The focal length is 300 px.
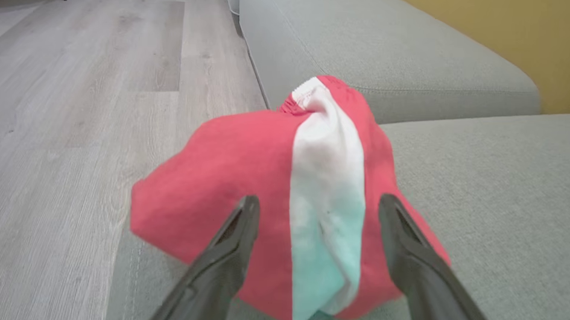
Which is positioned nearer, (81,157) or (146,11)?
(81,157)

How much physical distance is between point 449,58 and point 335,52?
10.38 inches

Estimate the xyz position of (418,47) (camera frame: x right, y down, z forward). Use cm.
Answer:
(30.4, -25.6, 65.7)

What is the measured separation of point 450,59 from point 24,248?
37.39 inches

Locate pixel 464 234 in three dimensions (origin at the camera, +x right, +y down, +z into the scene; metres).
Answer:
(0.152, 0.063, 0.243)

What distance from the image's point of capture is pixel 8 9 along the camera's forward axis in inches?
63.76

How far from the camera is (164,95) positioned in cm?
109.9

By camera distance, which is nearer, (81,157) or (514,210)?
(514,210)

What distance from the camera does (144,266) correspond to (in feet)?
0.809

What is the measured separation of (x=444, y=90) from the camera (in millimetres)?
555

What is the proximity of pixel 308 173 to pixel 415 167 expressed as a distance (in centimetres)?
21.7

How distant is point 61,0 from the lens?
1.802 m

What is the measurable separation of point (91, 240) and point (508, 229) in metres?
0.713

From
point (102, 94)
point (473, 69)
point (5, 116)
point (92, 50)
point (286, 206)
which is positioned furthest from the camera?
point (92, 50)

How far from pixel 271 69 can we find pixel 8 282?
0.691 meters

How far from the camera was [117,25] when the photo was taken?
1578mm

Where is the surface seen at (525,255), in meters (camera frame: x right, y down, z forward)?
(0.197, 0.079, 0.228)

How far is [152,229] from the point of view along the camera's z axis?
153mm

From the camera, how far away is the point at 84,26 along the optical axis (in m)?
1.527

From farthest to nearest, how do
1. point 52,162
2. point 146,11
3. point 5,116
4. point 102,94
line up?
point 146,11 > point 102,94 > point 5,116 > point 52,162

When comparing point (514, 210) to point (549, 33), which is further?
point (549, 33)

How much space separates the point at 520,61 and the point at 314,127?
855 millimetres

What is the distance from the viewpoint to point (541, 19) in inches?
25.85
